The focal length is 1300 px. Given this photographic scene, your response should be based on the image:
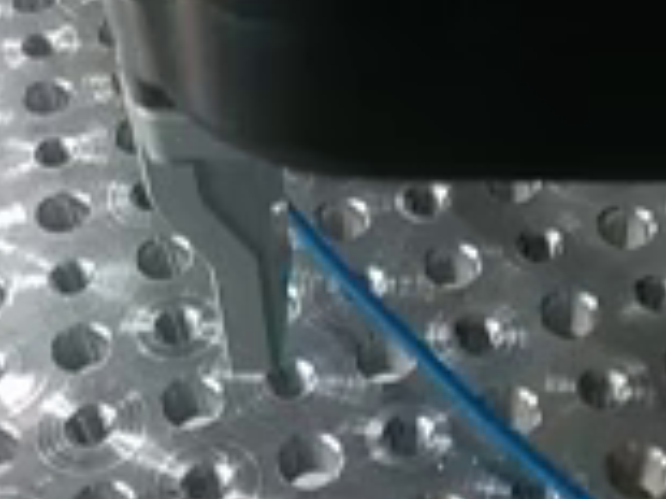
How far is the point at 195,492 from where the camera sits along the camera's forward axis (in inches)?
7.02

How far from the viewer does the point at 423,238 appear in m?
0.203

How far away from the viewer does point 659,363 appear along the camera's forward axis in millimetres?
184

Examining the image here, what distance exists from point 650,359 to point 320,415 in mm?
48

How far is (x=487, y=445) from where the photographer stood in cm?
17.8

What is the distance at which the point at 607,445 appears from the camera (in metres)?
0.176

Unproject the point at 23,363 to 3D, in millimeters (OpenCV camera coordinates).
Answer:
(-45, 17, 194)

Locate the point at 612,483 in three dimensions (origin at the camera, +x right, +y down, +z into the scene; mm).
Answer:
(37, 31, 172)

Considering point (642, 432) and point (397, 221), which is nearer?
point (642, 432)

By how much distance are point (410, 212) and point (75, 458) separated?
64 millimetres

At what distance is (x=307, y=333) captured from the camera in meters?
0.193

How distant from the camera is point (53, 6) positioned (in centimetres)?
24.8

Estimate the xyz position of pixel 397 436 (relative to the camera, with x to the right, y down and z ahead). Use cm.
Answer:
(0.9, 2.6, 18.0)

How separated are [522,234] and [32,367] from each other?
0.250ft

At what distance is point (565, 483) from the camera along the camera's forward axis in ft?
0.566

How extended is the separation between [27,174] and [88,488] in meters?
0.063

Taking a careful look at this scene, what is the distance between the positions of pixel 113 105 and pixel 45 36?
24 millimetres

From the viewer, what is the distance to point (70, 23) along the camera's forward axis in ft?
0.803
